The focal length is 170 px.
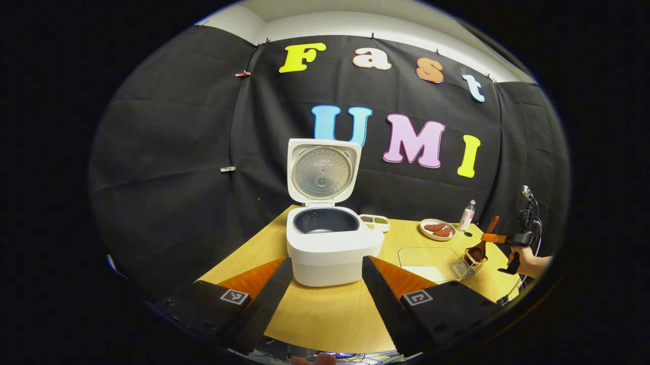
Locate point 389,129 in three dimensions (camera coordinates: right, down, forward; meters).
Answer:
(0.341, -0.352, 0.781)

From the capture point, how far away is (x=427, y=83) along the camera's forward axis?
0.642 metres

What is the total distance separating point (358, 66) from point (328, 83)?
241 mm

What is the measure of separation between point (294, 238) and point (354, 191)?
0.609 metres

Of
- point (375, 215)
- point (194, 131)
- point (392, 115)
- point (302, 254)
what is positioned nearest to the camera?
point (302, 254)

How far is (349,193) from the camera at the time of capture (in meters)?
0.585

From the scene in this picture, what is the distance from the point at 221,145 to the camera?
2.544ft

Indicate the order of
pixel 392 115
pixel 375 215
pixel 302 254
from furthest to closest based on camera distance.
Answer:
pixel 375 215 > pixel 392 115 > pixel 302 254

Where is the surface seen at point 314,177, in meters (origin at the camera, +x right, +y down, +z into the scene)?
(-0.041, -0.033, 0.538)

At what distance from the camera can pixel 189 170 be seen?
58.4cm

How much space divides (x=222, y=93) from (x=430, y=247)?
1402 mm

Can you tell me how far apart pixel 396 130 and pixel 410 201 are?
17.50 inches

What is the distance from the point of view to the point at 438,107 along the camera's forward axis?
0.662 metres

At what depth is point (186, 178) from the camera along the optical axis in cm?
57.3

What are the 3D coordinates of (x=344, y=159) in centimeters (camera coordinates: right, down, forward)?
(5.8, -9.7, 51.4)

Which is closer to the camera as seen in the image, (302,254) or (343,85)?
(302,254)

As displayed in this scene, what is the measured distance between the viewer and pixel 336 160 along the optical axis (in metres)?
0.514

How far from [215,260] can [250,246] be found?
0.545m

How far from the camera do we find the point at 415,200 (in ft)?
2.628

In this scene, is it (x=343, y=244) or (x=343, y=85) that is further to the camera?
(x=343, y=85)

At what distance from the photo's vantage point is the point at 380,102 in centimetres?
75.7

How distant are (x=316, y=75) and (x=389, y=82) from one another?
0.440m

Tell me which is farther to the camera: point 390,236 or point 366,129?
point 366,129
